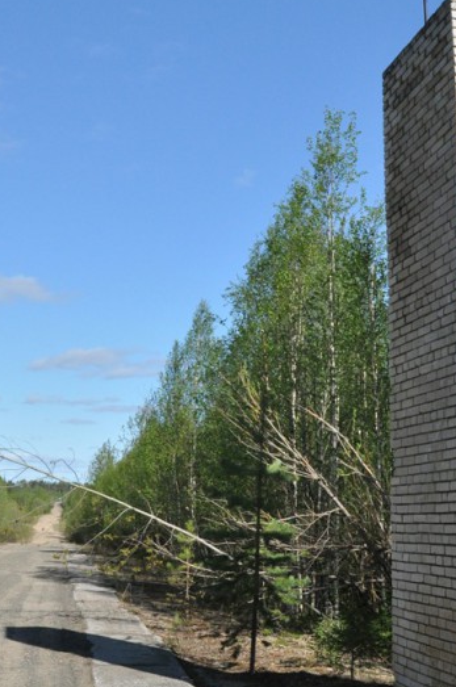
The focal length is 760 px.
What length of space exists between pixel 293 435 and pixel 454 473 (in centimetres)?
971

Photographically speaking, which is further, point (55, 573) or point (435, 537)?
point (55, 573)

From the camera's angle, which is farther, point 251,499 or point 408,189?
point 251,499

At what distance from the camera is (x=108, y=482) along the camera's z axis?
1665 inches

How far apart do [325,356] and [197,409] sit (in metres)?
9.28

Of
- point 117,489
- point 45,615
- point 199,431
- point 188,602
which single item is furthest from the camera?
point 117,489

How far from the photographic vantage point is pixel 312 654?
9321 mm

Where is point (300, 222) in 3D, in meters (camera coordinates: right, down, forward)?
(1.72, -2.85, 18.22)

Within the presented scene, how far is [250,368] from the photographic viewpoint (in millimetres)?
18581

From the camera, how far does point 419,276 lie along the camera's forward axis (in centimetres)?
626

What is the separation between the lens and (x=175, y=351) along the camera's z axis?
31390 mm

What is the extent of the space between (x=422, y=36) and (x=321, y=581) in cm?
1035

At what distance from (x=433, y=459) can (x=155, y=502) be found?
24128 millimetres

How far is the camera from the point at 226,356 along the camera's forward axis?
76.9 feet

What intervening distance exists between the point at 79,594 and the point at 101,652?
8008mm

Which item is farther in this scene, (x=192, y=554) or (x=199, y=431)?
(x=199, y=431)

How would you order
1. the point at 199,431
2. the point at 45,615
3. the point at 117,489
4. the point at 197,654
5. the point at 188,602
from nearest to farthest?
1. the point at 197,654
2. the point at 45,615
3. the point at 188,602
4. the point at 199,431
5. the point at 117,489

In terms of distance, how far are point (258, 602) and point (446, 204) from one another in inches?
186

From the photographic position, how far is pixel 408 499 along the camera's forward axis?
620 cm

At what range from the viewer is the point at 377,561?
869 cm

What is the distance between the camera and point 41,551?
132 ft

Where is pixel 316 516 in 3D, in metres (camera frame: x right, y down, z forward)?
(1.02, 2.02, 8.72)

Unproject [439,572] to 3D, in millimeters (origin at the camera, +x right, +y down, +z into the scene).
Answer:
(1578, 1706, 5569)
